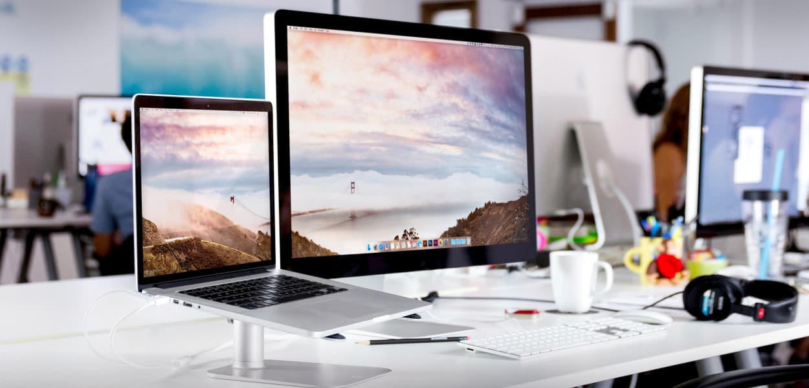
approx. length of the notebook on desk located at (227, 220) ... 0.39 meters
dist the wireless keyboard located at (559, 337) to the large computer monitor located at (400, 144) ... 0.38 meters
deeper object, the laptop keyboard located at (262, 291) vs the large computer monitor located at (400, 144) ... the large computer monitor
Euclidean distance the laptop keyboard located at (262, 291) to the notebook on desk located at (227, 220) ... 0.12 meters
